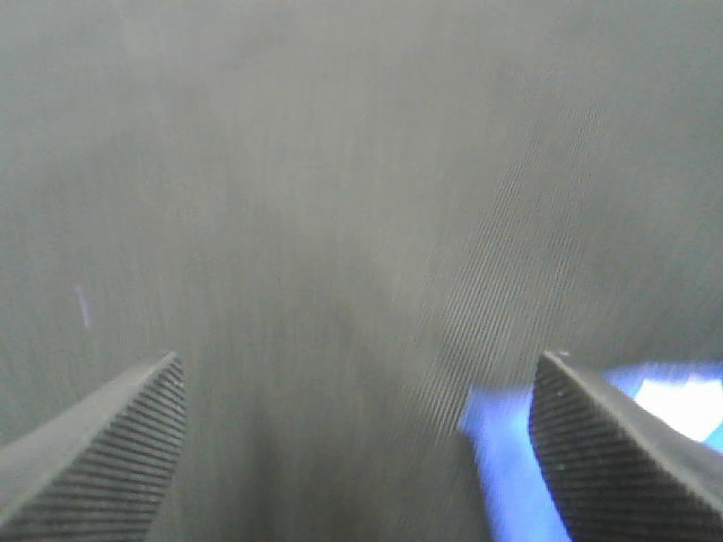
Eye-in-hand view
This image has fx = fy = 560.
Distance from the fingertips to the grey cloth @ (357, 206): 9 in.
